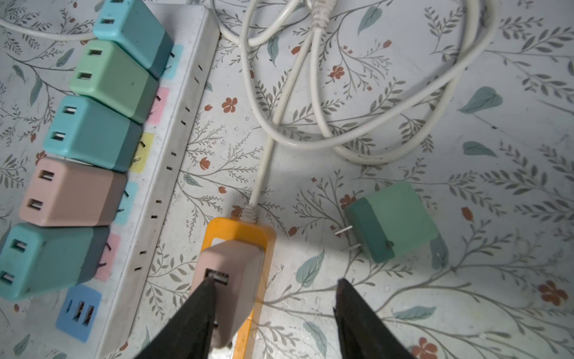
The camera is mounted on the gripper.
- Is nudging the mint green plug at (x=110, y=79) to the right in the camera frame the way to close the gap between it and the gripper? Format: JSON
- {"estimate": "yes"}
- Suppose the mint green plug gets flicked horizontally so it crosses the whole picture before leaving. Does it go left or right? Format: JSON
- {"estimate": "right"}
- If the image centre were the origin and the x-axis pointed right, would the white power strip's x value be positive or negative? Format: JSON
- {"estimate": "negative"}
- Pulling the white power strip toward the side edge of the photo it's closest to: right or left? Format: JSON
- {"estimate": "left"}
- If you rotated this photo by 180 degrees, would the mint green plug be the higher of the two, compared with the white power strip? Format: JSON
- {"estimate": "yes"}
